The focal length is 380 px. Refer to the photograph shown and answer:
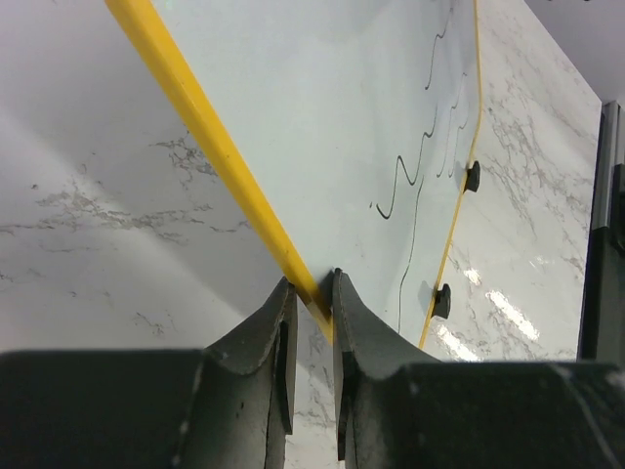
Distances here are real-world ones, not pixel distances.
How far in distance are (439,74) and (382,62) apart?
0.10 meters

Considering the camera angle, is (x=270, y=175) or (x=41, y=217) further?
(x=41, y=217)

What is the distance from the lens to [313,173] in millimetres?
127

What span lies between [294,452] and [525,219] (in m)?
0.38

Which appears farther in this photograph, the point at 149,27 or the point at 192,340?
the point at 192,340

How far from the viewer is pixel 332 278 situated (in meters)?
0.15

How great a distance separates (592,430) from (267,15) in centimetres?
10.8

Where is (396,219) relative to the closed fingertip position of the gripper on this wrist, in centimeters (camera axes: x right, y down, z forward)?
(4.3, -2.7, 5.4)

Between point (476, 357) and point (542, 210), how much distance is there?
24.8cm

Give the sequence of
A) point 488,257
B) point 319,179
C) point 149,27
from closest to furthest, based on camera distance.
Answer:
point 149,27
point 319,179
point 488,257

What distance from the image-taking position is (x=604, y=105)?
760 mm

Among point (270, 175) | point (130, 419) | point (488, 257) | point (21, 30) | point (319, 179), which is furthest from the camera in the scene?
point (488, 257)

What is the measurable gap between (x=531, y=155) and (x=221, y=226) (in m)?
0.45

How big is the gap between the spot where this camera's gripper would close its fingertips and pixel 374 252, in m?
0.04

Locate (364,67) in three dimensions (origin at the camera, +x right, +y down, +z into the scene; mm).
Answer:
(19, -67, 151)

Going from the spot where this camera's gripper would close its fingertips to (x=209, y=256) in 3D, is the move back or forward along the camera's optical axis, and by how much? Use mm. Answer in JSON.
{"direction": "forward", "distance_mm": 91}

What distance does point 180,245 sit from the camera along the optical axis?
233 millimetres

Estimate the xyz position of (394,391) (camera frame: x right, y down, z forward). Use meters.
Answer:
(0.008, 0.016, 0.039)

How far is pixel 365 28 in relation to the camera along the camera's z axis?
0.495 ft

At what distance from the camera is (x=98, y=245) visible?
20.9cm

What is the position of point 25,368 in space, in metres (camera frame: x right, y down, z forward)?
(-0.026, 0.012, 0.034)

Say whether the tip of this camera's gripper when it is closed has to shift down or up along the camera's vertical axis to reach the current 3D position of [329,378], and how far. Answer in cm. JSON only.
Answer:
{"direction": "down", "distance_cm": 7.8}

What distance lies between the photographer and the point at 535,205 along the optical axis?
47.8cm

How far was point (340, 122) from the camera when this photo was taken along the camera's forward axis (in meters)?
0.14

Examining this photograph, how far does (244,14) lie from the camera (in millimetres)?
94

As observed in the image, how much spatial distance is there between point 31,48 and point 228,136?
0.697 ft

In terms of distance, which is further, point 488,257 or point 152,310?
point 488,257
